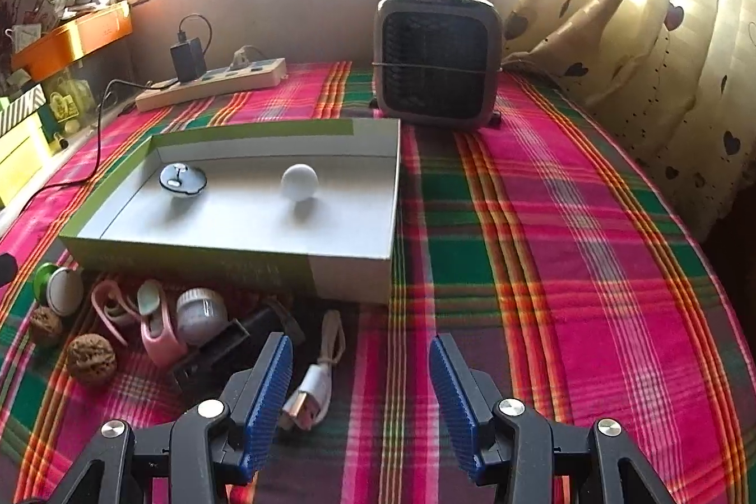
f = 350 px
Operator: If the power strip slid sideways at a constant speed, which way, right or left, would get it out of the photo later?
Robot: Right.
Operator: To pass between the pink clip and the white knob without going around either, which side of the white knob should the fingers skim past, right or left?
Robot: Left.
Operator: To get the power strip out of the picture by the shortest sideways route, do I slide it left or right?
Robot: Left.
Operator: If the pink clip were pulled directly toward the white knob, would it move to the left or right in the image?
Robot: Right.
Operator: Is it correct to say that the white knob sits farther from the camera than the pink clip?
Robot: Yes.
